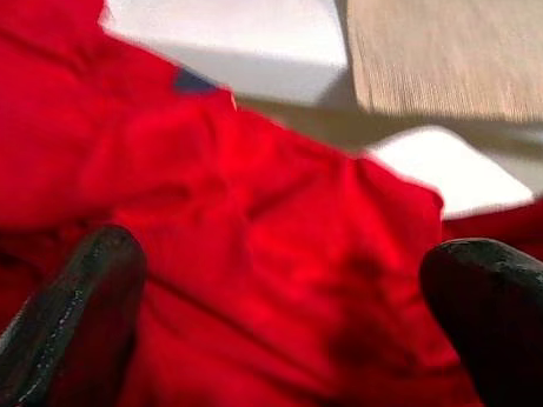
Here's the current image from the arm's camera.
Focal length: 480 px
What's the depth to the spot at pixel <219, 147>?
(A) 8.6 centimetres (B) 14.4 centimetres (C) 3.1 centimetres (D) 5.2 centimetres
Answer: B
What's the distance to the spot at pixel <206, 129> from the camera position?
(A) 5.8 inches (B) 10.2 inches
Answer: A
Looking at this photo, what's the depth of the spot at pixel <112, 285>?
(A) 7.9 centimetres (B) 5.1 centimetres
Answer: A
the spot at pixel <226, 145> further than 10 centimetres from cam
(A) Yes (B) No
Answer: A
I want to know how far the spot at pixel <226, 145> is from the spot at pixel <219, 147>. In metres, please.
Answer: 0.003 metres
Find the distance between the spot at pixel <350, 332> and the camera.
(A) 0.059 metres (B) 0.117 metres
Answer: B
